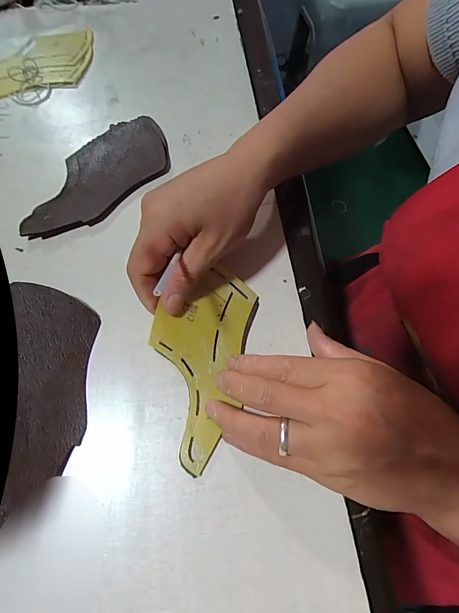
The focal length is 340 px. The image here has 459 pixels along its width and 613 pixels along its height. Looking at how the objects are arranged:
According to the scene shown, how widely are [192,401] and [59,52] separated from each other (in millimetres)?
445

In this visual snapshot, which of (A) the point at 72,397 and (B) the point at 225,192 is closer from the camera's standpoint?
(B) the point at 225,192

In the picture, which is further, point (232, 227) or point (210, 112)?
point (210, 112)

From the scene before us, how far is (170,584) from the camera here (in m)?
0.198

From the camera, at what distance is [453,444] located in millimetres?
177

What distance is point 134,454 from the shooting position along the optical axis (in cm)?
22.8

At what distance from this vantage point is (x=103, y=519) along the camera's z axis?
213 millimetres

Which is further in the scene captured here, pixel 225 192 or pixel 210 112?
pixel 210 112

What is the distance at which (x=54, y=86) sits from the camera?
0.381 meters

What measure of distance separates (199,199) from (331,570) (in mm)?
237

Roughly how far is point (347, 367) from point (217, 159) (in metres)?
0.163

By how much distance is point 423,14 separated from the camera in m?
0.270

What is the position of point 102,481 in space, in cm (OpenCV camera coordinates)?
(-8.4, 11.5, 22.2)

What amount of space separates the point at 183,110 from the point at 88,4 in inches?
10.28

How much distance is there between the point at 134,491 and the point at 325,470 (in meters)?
0.122

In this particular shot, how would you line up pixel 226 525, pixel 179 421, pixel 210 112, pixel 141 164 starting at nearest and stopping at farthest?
pixel 226 525 → pixel 179 421 → pixel 141 164 → pixel 210 112

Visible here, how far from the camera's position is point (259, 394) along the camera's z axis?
0.195 meters

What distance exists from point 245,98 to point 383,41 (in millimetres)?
138

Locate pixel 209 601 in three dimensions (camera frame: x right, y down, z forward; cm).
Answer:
(-1.1, 17.0, 19.4)

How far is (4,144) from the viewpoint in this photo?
350 millimetres

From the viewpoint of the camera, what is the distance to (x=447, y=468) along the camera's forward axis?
0.173 m

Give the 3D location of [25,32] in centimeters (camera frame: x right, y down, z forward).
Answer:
(-25.8, -34.6, 42.6)

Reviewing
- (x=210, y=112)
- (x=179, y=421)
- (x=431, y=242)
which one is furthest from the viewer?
(x=210, y=112)
